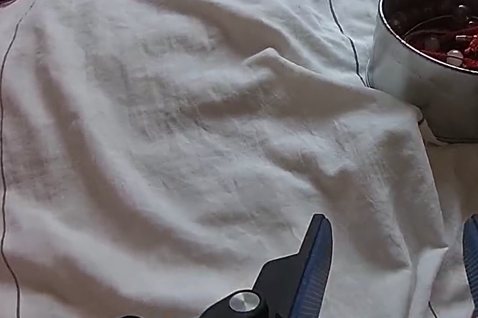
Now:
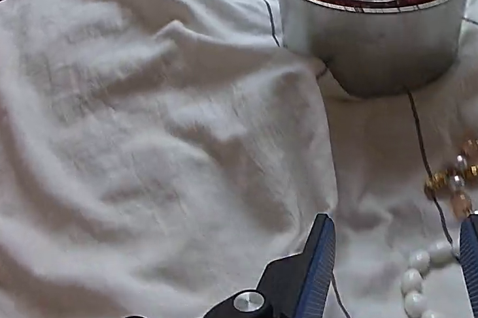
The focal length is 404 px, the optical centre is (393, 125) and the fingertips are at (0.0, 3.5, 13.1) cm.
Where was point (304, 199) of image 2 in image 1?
[410, 234]
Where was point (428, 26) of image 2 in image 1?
out of view
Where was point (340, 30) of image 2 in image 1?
[445, 84]
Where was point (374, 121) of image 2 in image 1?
[462, 168]
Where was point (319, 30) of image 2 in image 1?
[421, 80]
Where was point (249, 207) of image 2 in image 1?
[358, 239]
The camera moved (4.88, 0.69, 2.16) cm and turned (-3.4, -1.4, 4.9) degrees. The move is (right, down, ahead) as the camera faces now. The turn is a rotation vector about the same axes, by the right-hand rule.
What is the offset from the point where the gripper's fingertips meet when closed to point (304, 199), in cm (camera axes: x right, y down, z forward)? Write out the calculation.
Same point in image 1: (410, 234)
Lens distortion: small
Without the rotation = (410, 234) rotated by (3.4, 1.4, -4.9) degrees = (428, 207)
Disparity in x = 428 - 304 = 124 px
Pixels from centre = 428 - 393 = 35 px
Depth = (focal length · move right - pixels from centre · move ahead) / disparity = (404 · 4.88 - 35 · 2.16) / 124 = (1971.52 - 75.6) / 124 = 1895.92 / 124 = 15.3 cm
Right of the camera ≈ -3.5 cm
Down from the camera ≈ 2.9 cm
Offset = (right, down, depth) - fingertips = (-3.5, 2.9, 15.3) - (0.0, 3.5, 13.1) = (-3.5, -0.6, 2.2) cm
Between the fingers? no
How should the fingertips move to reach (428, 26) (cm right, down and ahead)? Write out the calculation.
Same point in image 1: out of view, so can't triangulate
Depth ≈ 17.1 cm
Right of the camera = (x - centre x) · depth / focal length = (428 - 393) · 17.1 / 404 = 1.5 cm
Down from the camera = (y - centre y) · depth / focal length = (26 - 125) · 17.1 / 404 = -4.2 cm
Offset = (right, down, depth) - fingertips = (1.5, -4.2, 17.1) - (0.0, 3.5, 13.1) = (1.5, -7.7, 4.0) cm
Between the fingers? no
